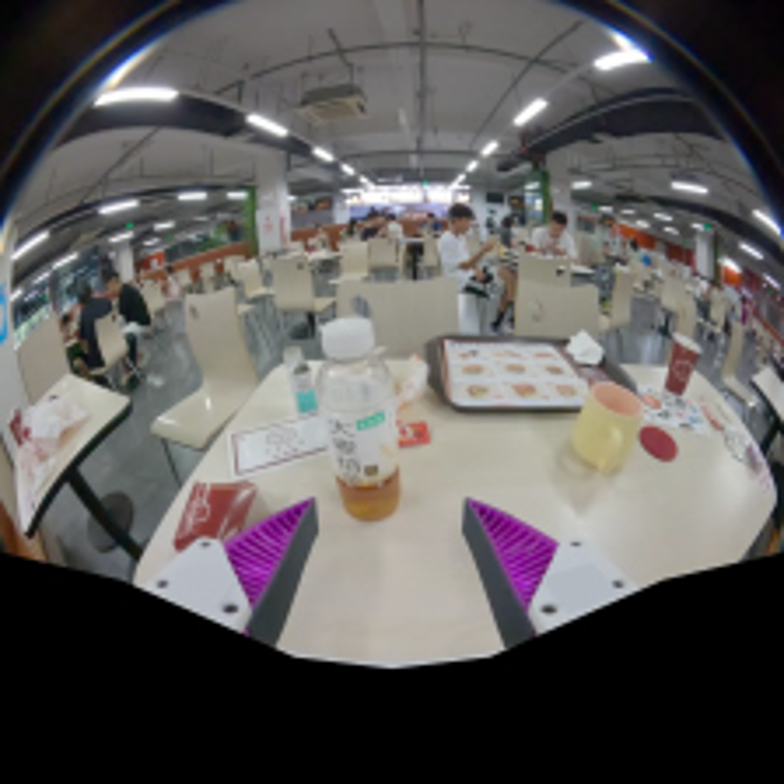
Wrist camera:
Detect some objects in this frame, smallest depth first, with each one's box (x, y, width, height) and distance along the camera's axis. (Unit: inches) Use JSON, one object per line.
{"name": "clear plastic bottle", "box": [315, 318, 84, 204], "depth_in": 9.2}
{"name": "yellow cup", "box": [570, 382, 74, 90], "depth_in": 12.1}
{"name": "white paper card", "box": [228, 416, 101, 64], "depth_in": 16.7}
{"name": "small red packet", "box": [399, 420, 31, 28], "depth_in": 16.7}
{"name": "dark serving tray", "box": [424, 332, 213, 81], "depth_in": 21.6}
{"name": "crumpled white tissue", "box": [567, 332, 39, 32], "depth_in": 23.9}
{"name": "beige chair", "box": [514, 280, 84, 60], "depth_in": 31.9}
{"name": "beige chair", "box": [336, 276, 122, 81], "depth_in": 33.4}
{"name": "beige chair", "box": [150, 287, 109, 165], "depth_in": 46.2}
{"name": "beige chair", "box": [598, 270, 36, 66], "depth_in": 65.2}
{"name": "beige chair", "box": [273, 256, 63, 84], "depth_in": 79.8}
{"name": "beige chair", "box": [329, 242, 42, 42], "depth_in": 133.6}
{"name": "beige chair", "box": [368, 238, 38, 38], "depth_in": 141.5}

